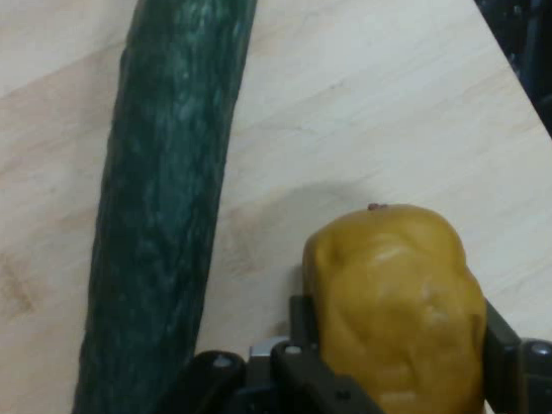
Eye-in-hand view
The estimated depth of the surface at (x=388, y=34) from the camera is 230 millimetres.
Compared with the yellow potato at pixel (x=399, y=318), the surface at (x=101, y=26) is farther from the lens by 72 millimetres.
Seen from the camera, the surface at (x=44, y=5) lies at a depth of 220 millimetres.
In the comparison between the surface at (x=446, y=279) and the surface at (x=113, y=36), the closer to the camera is the surface at (x=446, y=279).
